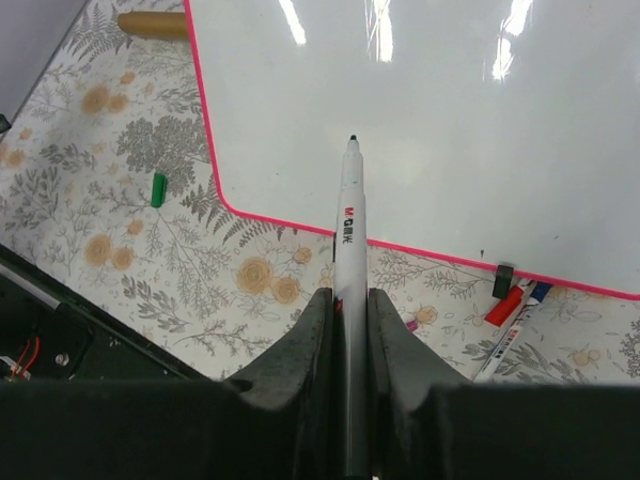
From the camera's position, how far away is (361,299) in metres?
0.130

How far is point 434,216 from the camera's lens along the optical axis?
395 mm

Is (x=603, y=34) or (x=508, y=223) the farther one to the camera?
(x=508, y=223)

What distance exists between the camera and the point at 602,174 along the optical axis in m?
0.315

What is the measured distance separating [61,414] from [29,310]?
0.612 metres

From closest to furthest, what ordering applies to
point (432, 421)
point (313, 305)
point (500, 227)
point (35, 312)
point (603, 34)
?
point (432, 421), point (313, 305), point (603, 34), point (500, 227), point (35, 312)

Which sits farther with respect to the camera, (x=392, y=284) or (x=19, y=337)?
(x=19, y=337)

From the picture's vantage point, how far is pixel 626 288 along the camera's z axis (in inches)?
13.63

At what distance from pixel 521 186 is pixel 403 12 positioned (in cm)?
15.6

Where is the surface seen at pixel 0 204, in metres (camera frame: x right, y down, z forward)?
(-0.432, -0.048, 0.654)

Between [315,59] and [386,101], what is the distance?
6.6 centimetres

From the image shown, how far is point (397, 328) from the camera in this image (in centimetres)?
10.6

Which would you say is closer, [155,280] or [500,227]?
[500,227]

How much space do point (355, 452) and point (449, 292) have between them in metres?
0.351

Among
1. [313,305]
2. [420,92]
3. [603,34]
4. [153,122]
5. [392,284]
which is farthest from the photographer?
[153,122]

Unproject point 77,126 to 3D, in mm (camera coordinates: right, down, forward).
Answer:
(-327, -154, 648)

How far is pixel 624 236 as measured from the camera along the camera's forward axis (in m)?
0.328

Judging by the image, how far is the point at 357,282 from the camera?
135 millimetres

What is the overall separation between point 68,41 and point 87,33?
0.106ft

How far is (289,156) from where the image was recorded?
0.433 metres

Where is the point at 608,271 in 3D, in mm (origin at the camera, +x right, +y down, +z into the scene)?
(228, 24, 346)

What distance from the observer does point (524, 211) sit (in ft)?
1.167

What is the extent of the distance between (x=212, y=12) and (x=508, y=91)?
9.84 inches
